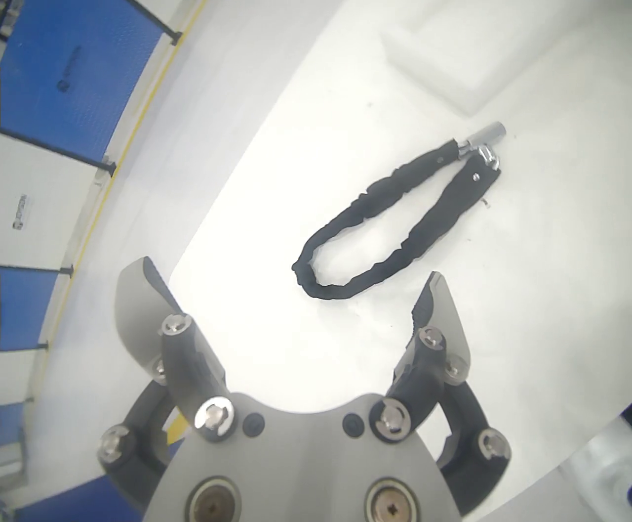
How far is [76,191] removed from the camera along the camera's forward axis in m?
2.133

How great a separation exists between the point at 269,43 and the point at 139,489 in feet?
5.978

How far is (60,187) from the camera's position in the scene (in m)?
2.027

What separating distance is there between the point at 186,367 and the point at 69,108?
108.40 inches

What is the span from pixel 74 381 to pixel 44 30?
298.9cm

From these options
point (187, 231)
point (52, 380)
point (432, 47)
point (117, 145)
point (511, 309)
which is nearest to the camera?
point (511, 309)

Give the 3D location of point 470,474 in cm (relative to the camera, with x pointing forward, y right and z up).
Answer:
(6.4, 4.8, -6.2)

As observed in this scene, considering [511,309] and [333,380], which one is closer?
[511,309]

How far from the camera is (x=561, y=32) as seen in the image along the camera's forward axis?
23.3 centimetres

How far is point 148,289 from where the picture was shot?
88mm

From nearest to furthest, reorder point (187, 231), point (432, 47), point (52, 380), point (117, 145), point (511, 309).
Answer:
point (511, 309) < point (432, 47) < point (187, 231) < point (117, 145) < point (52, 380)

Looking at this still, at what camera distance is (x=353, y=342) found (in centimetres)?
29.5

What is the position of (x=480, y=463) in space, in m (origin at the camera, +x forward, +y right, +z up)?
(0.065, 0.052, -0.060)

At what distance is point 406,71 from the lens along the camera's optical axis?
0.314 meters

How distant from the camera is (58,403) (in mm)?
2457

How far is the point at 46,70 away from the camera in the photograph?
1.548m

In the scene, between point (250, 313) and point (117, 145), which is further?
point (117, 145)

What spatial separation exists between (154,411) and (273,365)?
304 millimetres

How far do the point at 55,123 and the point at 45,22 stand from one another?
623mm

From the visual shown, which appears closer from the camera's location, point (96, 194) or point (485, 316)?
point (485, 316)

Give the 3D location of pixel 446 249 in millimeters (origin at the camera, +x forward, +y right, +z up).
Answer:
(256, 166, 11)

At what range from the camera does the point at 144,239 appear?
1.812 meters

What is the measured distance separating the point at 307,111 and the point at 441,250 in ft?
1.061
